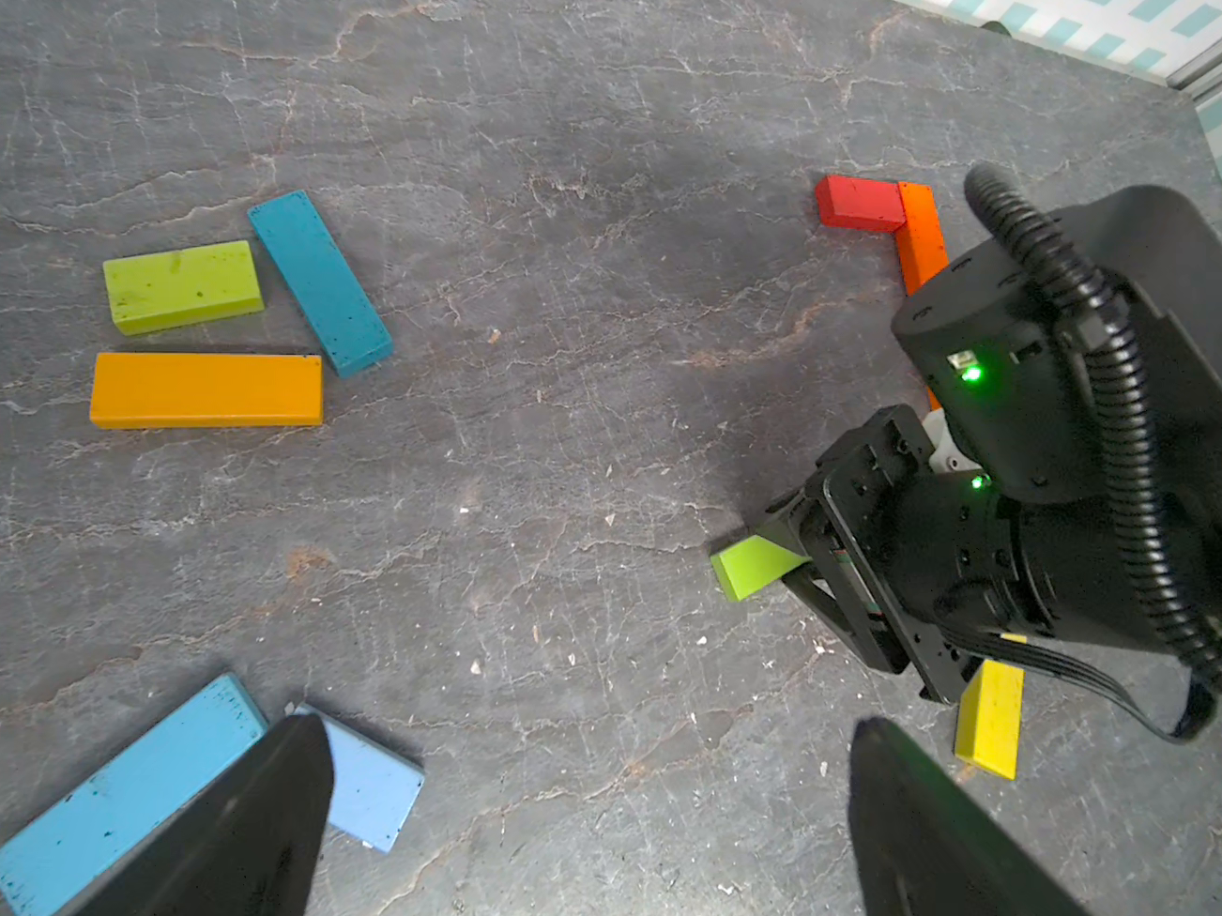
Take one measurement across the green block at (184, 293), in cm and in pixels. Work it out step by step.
Physical size ≈ 3.3 cm
Endpoints: (177, 251), (190, 324)
Apparent size = √((190 − 177)² + (324 − 251)²) = 74 px
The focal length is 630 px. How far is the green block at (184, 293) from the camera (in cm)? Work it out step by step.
Distance from the camera = focal length × physical size ÷ apparent size = 630 × 3.3 ÷ 74 = 28.1 cm
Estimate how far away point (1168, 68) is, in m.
0.666
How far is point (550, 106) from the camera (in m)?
0.400
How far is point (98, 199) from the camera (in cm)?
30.2
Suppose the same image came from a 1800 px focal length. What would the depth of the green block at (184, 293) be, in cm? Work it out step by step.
Distance from the camera = focal length × physical size ÷ apparent size = 1800 × 3.3 ÷ 74 = 80.3 cm
